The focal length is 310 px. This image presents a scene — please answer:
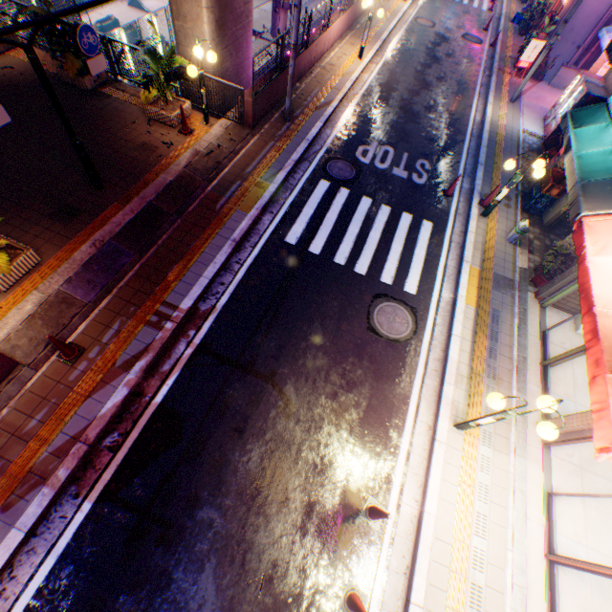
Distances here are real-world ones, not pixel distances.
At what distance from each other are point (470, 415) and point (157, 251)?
28.1ft

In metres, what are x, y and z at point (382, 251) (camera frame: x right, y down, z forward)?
(2.32, -1.65, 9.33)

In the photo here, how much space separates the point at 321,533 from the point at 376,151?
481 inches

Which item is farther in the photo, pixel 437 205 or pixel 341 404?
pixel 437 205

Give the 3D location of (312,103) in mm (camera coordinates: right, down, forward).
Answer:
(254, -8277, 12523)

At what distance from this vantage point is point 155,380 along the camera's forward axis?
21.3 feet

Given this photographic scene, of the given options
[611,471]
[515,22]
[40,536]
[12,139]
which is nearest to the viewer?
[40,536]

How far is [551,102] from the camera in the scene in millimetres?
16219

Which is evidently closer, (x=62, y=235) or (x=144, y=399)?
(x=144, y=399)

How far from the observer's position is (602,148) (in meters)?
7.87

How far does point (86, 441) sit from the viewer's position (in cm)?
560

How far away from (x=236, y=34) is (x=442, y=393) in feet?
43.1

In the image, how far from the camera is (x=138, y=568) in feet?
16.5

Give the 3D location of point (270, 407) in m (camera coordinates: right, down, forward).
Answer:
(-0.77, 2.19, 6.58)

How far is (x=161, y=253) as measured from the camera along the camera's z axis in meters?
7.84

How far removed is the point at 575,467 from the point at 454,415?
2.80 metres

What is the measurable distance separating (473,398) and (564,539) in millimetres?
2917

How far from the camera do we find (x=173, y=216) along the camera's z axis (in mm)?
8438

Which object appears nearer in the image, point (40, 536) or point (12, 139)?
point (40, 536)

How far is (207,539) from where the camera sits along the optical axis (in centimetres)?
533

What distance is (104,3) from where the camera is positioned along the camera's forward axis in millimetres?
2609

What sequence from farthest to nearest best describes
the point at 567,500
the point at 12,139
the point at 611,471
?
the point at 12,139, the point at 611,471, the point at 567,500

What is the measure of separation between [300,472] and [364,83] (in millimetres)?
16520
